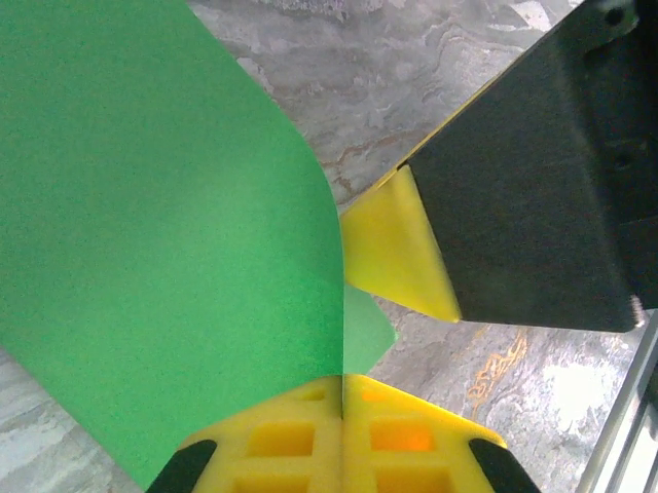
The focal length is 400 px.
Please compare the surface at x=125, y=370 and the surface at x=631, y=354 and say which is nearer to the camera. Answer: surface at x=125, y=370
Please compare the surface at x=81, y=96 and the surface at x=242, y=61 and say which is nearer to the camera. Answer: surface at x=81, y=96
Please compare the surface at x=244, y=20 and the surface at x=152, y=227 and say which is nearer to the camera. Answer: surface at x=152, y=227
distance camera the surface at x=288, y=387
In cm, please. Digits only. Answer: 14.0
